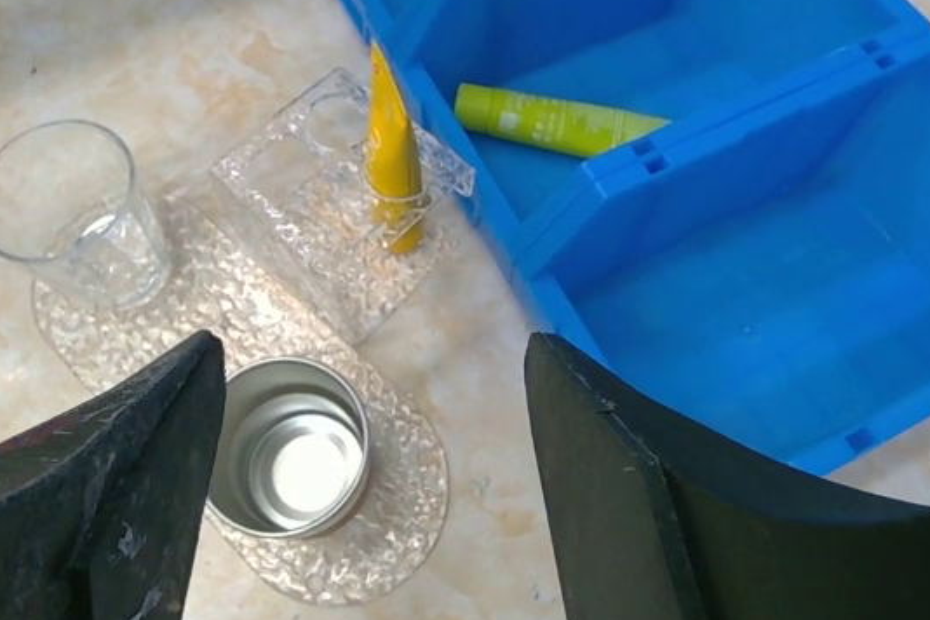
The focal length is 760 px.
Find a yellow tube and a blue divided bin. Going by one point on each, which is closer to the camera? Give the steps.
Yellow tube: at (396, 176), depth ≈ 37.1 cm
Blue divided bin: at (862, 246), depth ≈ 44.3 cm
Depths: 37.1 < 44.3
Closer to the camera: yellow tube
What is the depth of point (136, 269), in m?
0.41
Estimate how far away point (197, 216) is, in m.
0.47
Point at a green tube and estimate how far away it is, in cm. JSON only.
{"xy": [580, 129], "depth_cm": 46.4}
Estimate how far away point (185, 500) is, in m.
0.12
